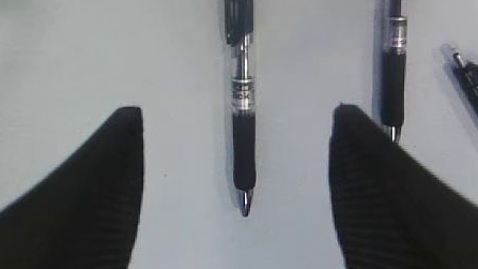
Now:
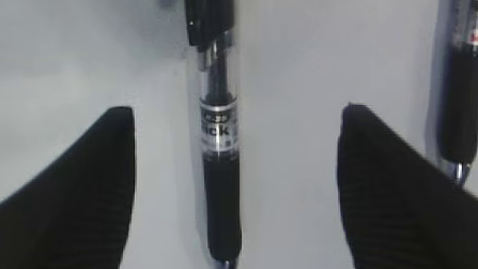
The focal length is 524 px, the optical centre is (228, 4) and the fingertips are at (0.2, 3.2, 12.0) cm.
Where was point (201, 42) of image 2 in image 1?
[234, 41]
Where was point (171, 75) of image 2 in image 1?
[213, 63]
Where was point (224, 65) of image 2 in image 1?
[247, 54]
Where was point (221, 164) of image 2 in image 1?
[244, 119]
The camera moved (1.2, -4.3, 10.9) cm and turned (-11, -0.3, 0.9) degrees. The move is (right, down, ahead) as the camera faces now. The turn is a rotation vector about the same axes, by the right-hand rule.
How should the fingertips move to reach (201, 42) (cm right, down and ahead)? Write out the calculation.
Match in image 1: (234, 41)
Lens distortion: small
Corrected for the turn = (234, 41) rotated by (11, 0.3, -0.9) degrees = (237, -60)
Disparity in y = -60 − 42 = -102 px
Pixels from centre = -60 − 4 = -64 px
Depth = (focal length × move down − pixels from centre × move ahead) / disparity = (524 × (-4.3) − (-64) × 10.9) / (-102) = (-2253.2 − (-697.6)) / (-102) = -1555.6 / (-102) = 15.3 cm
Right of the camera = (x − centre x) × depth / focal length = (201 − 228) × 15.3 / 524 = -0.8 cm
Down from the camera = (y − centre y) × depth / focal length = (42 − 4) × 15.3 / 524 = 1.1 cm
Offset = (right, down, depth) − fingertips = (-0.8, 1.1, 15.3) − (0.2, 3.2, 12.0) = (-1.0, -2.1, 3.3) cm
Would closing now pinch that exact spot? no
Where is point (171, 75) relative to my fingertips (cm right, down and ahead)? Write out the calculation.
Match in image 1: (213, 63)
Lens distortion: small
Corrected for the turn = (213, 63) rotated by (11, 0.3, -0.9) degrees = (216, -38)
Disparity in y = -38 − 75 = -113 px
Pixels from centre = -38 − 4 = -42 px
Depth = (focal length × move down − pixels from centre × move ahead) / disparity = (524 × (-4.3) − (-42) × 10.9) / (-113) = (-2253.2 − (-457.8)) / (-113) = -1795.4 / (-113) = 15.9 cm
Right of the camera = (x − centre x) × depth / focal length = (171 − 228) × 15.9 / 524 = -1.7 cm
Down from the camera = (y − centre y) × depth / focal length = (75 − 4) × 15.9 / 524 = 2.2 cm
Offset = (right, down, depth) − fingertips = (-1.7, 2.2, 15.9) − (0.2, 3.2, 12.0) = (-1.9, -1.0, 3.9) cm
Would closing now pinch that exact spot? no
